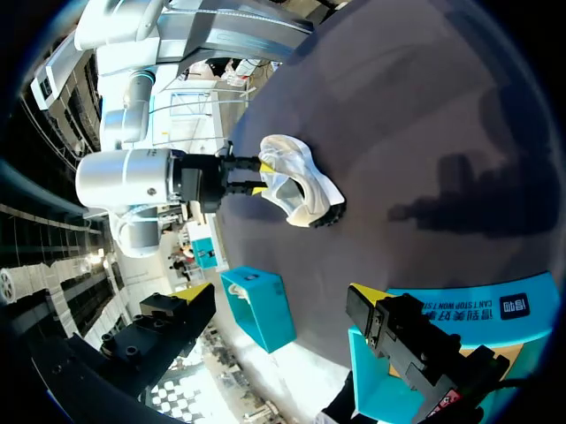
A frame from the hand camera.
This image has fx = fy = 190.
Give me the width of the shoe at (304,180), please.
Around 0.130 meters across.
